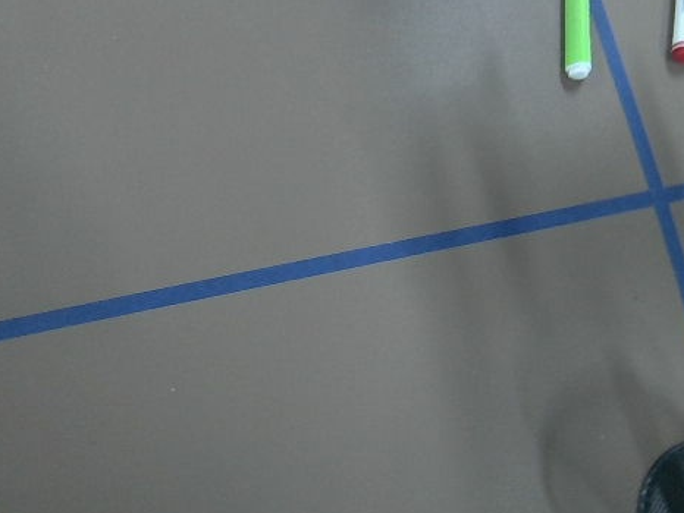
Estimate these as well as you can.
Tell me the distance from the viewpoint to the spot at (x=106, y=236).
a) 70.2 centimetres b) 37.7 centimetres c) 20.3 centimetres d) 10.9 centimetres
b
Is the spot at (x=141, y=176) more distant from the camera than 20 centimetres?
a) Yes b) No
a
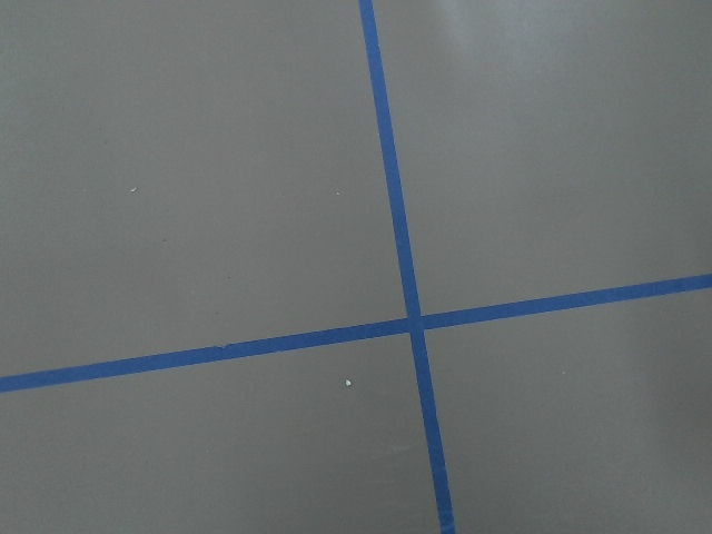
Tell me the distance from the viewpoint to the spot at (x=582, y=63).
a) 39.7 centimetres b) 18.3 centimetres c) 8.5 centimetres d) 85.8 centimetres
a
Is the spot at (x=99, y=452) more distant from the camera than 60 centimetres?
a) Yes b) No
b
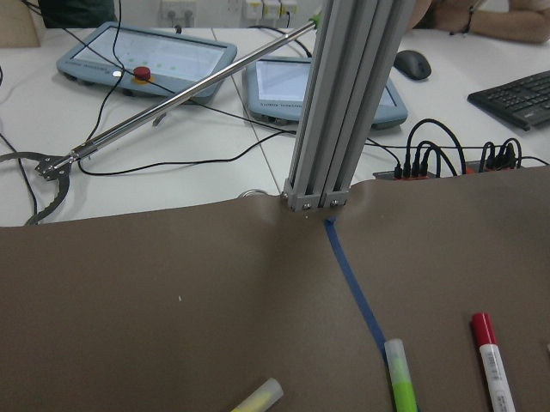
Tell me the distance from the viewpoint to the spot at (x=270, y=191).
a) 128.5 centimetres b) 271.7 centimetres c) 60.8 centimetres
c
Is the spot at (x=293, y=241) more distant from the camera than 20 centimetres?
a) No b) Yes
b
